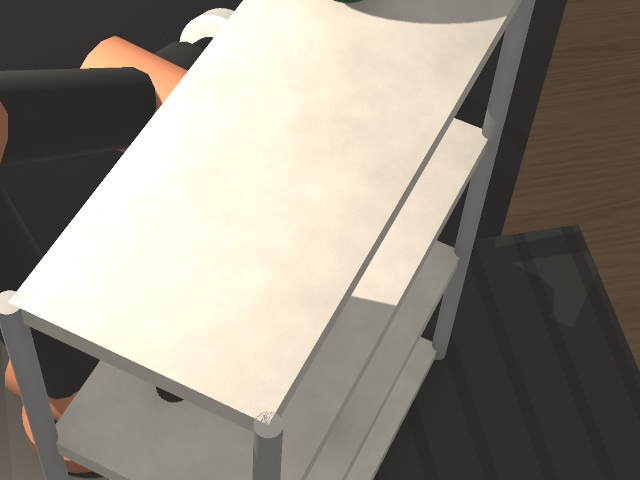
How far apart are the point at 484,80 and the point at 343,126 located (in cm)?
71.7

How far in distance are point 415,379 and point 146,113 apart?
458 mm

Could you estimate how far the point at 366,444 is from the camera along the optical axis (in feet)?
4.140

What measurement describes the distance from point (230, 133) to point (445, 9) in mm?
191

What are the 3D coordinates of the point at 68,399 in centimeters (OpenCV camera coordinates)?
(-23.2, 14.7, 115.7)

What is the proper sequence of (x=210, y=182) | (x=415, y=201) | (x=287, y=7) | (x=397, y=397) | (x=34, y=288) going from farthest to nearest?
(x=397, y=397) → (x=415, y=201) → (x=287, y=7) → (x=210, y=182) → (x=34, y=288)

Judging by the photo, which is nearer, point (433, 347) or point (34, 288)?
point (34, 288)

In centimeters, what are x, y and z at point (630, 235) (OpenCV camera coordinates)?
(54.7, -0.8, 221.0)

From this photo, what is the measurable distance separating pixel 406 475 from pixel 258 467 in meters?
0.566

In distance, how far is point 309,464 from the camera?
34.25 inches

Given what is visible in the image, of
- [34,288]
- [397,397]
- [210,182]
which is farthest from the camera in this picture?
[397,397]

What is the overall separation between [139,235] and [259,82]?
14.7 centimetres

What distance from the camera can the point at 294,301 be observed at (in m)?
0.741

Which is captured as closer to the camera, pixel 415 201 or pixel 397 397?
pixel 415 201

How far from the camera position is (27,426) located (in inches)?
48.69

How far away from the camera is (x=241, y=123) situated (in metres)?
0.820

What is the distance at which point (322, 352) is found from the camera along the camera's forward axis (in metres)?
0.922

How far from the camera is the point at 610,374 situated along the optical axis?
134.4 centimetres

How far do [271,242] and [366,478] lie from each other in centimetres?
53.5

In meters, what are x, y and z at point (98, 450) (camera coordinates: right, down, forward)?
(-0.153, 0.145, 0.867)

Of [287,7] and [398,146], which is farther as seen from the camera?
[287,7]

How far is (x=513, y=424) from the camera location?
1.303 metres

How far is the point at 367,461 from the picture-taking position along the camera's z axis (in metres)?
1.251
